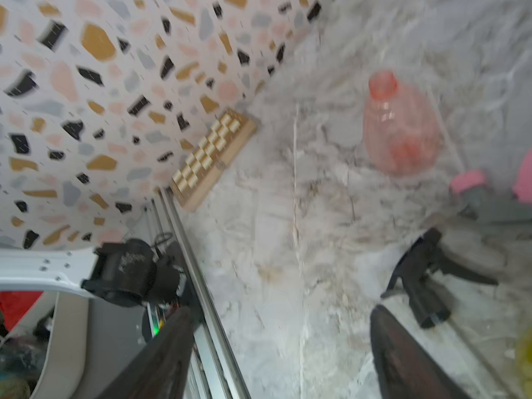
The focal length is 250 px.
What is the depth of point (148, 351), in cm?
7.1
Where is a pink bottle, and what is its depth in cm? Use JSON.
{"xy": [400, 127], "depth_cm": 29.0}
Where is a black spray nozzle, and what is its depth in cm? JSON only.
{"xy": [422, 286], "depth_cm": 26.0}
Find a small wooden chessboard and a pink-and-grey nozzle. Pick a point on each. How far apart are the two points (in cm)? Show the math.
Small wooden chessboard: pixel (214, 161), depth ~ 57.6 cm
Pink-and-grey nozzle: pixel (503, 202), depth ~ 25.6 cm
Difference across the image ~ 38.2 cm
Depth difference = 57.6 - 25.6 = 32.0 cm
Total distance = sqrt(difference across the image**2 + depth difference**2) = sqrt(38.2**2 + 32.0**2) = 49.8 cm
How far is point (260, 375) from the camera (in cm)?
32.6
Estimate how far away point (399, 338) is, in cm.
7.6
